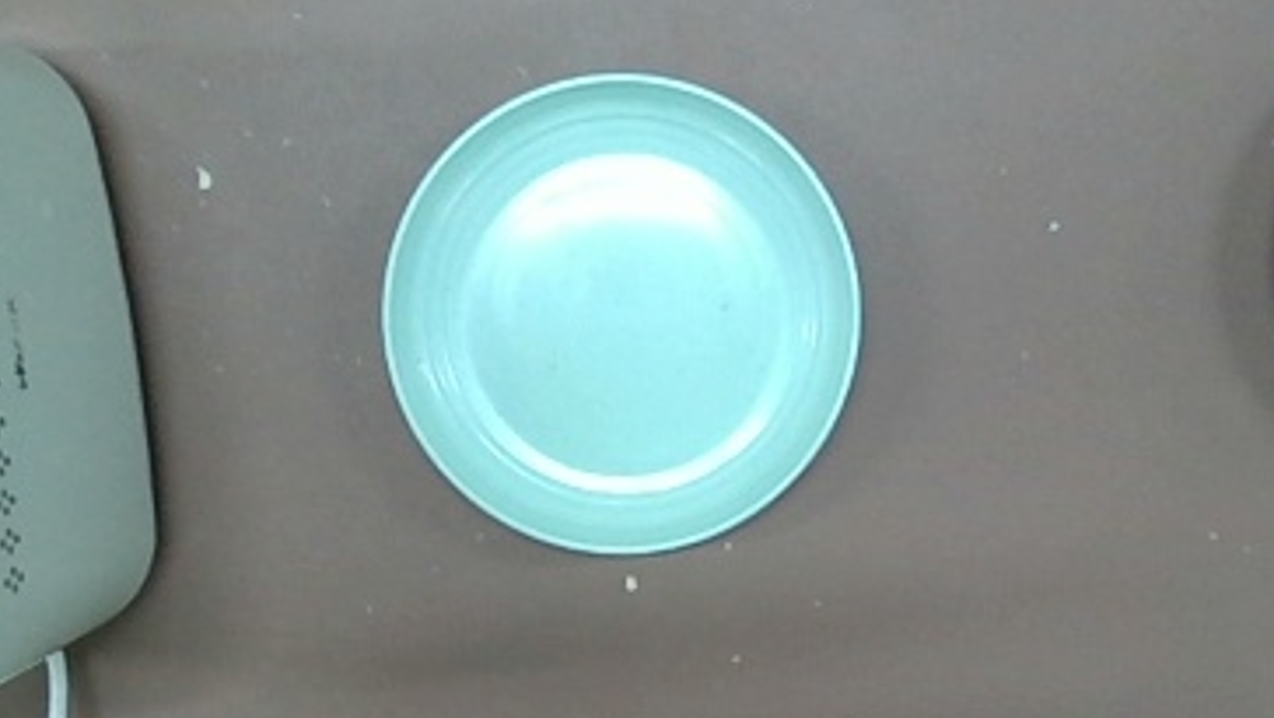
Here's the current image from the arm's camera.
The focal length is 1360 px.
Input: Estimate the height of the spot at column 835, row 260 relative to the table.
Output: 0.8 in
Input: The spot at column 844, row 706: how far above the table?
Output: 0.0 in
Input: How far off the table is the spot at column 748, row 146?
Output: 0.7 in
